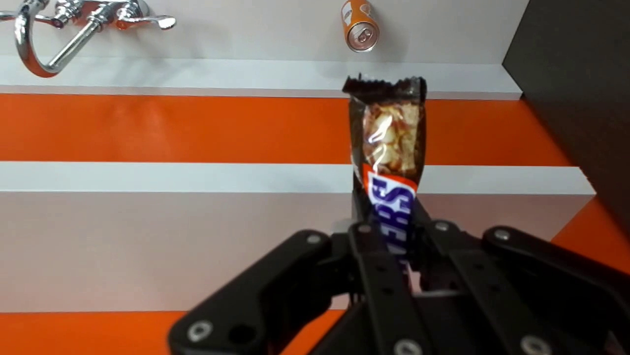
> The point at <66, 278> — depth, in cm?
roughly 31.0 cm
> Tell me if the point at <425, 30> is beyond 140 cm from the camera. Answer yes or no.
no
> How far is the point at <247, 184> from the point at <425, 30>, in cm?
roughly 58.1 cm
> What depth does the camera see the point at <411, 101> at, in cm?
roughly 14.1 cm
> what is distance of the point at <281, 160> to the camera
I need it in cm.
roughly 55.7 cm
